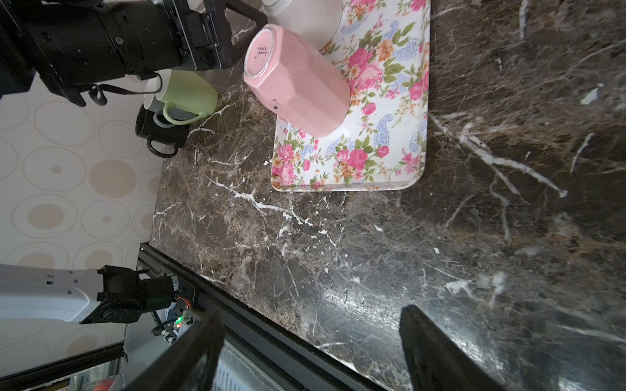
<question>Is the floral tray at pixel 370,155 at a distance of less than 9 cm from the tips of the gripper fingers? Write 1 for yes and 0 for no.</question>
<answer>0</answer>
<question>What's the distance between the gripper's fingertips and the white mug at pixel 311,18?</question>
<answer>0.322 m</answer>
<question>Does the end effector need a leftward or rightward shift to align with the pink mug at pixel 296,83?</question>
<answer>left</answer>
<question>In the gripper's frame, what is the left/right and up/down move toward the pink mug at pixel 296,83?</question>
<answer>0.014 m to the left, then 0.080 m up</answer>
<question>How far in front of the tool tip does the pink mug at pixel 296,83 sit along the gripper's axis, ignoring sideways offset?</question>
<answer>0.187 m</answer>
